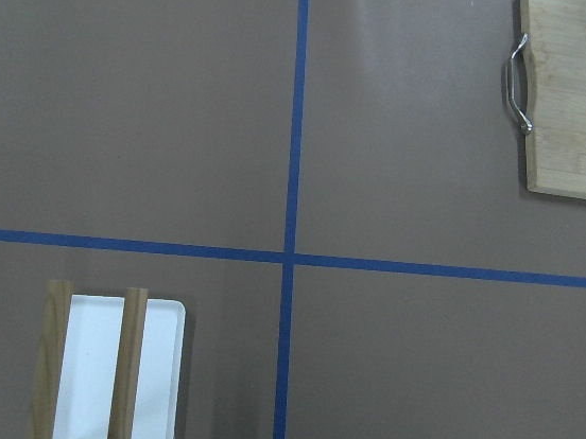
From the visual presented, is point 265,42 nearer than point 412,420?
No

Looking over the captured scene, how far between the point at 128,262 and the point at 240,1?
0.949ft

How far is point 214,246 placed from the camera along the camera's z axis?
44.7 centimetres

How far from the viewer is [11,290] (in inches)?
16.29

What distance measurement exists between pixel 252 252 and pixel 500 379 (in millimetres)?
254

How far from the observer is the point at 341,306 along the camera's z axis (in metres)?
0.45

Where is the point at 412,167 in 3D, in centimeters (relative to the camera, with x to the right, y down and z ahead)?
(11.8, -5.2, 49.3)

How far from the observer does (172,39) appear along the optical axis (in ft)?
1.60

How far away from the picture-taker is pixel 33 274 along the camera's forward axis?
41.9 centimetres

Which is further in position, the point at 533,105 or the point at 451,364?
the point at 533,105

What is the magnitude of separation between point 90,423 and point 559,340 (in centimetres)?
42.6

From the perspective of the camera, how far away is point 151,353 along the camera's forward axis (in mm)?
417

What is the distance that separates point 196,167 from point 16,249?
172mm

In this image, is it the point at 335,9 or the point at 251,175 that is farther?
the point at 335,9

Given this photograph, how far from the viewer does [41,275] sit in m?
0.42

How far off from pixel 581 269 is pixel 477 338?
132 mm

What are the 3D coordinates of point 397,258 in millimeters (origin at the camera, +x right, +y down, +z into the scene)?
(98, 37, 469)

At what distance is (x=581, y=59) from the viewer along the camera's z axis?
534mm

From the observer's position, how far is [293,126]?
48.5 cm

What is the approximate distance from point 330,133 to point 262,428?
279 millimetres

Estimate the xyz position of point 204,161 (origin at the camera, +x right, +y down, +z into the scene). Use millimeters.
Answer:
(-84, -55, 464)
